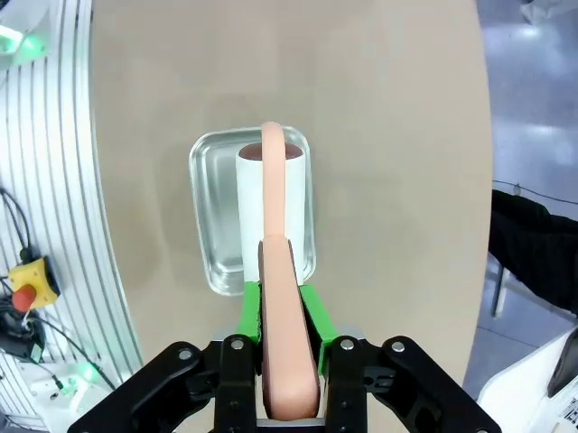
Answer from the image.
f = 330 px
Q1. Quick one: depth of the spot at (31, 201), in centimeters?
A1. About 44.9 cm

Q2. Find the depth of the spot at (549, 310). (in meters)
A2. About 1.913 m

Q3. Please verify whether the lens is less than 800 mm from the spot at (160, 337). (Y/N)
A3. Y

